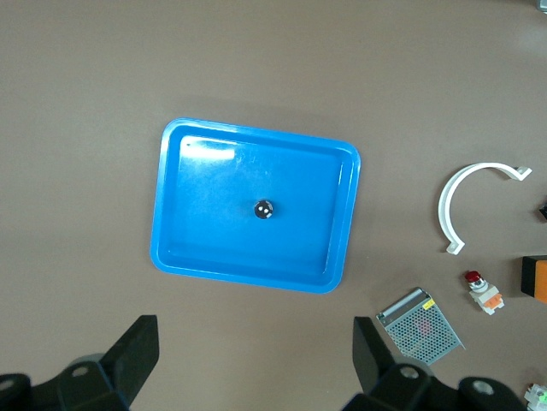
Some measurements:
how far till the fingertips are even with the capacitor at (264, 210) About 380 millimeters, forward only.
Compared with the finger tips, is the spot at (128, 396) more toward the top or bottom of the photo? The spot at (128, 396) is closer to the bottom edge than the finger tips.
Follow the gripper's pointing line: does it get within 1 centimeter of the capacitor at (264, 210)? no
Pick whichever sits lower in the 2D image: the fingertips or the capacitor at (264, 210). The fingertips are lower in the 2D image.
